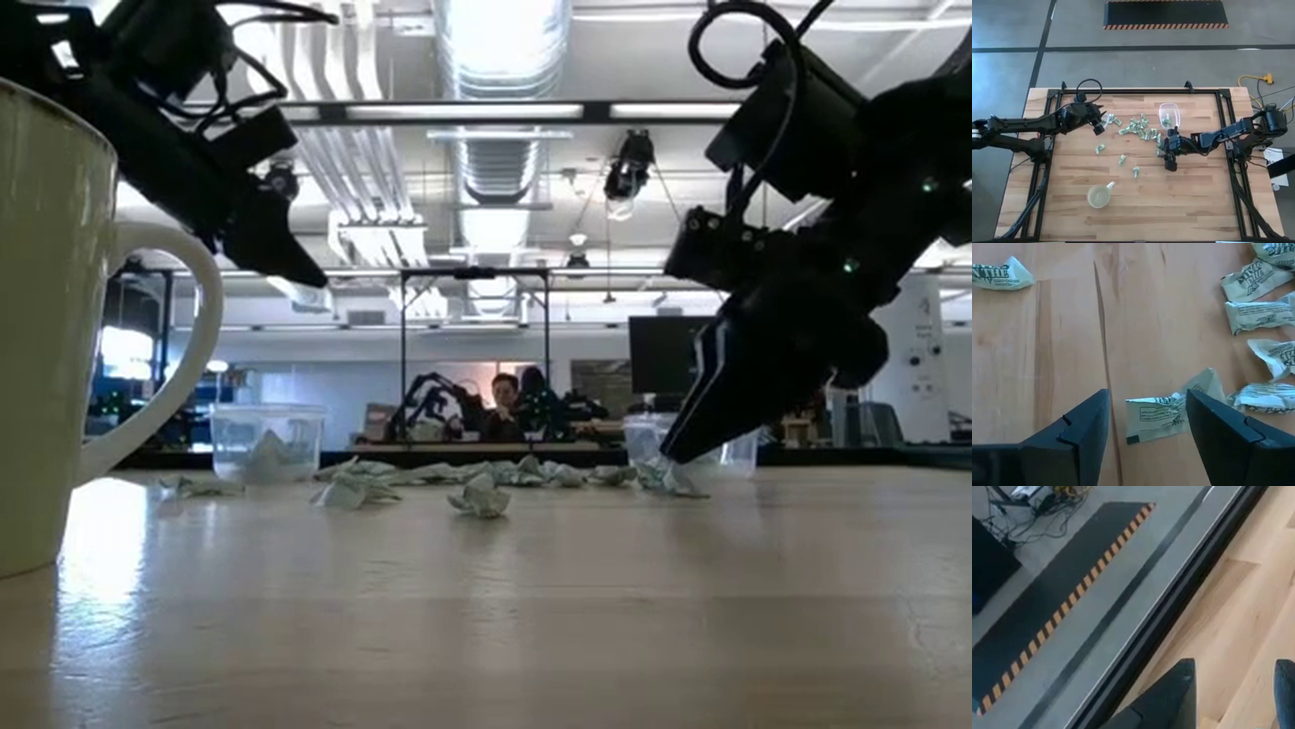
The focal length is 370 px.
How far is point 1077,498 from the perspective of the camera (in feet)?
9.51

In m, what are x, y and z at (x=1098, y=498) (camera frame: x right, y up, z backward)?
(-0.240, 0.782, -2.749)

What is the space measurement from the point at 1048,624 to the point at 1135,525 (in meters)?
0.76

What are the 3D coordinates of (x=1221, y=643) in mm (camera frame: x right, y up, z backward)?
(79, -32, -320)

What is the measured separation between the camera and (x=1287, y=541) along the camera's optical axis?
35.5 cm

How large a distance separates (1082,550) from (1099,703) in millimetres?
2075

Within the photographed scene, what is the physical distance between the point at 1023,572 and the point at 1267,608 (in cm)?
238.0

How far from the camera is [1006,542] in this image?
2730 mm

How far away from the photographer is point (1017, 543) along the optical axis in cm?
281.5

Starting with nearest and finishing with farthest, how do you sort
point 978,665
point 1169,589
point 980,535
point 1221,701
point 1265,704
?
point 1265,704, point 1221,701, point 1169,589, point 978,665, point 980,535

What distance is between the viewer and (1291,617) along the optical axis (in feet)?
0.98

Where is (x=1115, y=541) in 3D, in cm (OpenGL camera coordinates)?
(-9.5, 38.7, -220.6)

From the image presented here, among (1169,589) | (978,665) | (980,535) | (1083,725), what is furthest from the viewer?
(980,535)

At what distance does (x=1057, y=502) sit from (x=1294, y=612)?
2904 mm

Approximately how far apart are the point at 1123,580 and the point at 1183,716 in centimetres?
193.3

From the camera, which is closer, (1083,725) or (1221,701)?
(1221,701)

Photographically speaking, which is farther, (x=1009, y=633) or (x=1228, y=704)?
(x=1009, y=633)

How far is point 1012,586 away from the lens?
250.3 cm

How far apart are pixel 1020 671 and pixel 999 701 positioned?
161mm

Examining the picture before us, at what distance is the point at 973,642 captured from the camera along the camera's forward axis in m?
2.33

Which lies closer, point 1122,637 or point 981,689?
point 1122,637

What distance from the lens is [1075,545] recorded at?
241.4 centimetres

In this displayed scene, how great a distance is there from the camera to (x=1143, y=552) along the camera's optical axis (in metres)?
2.08
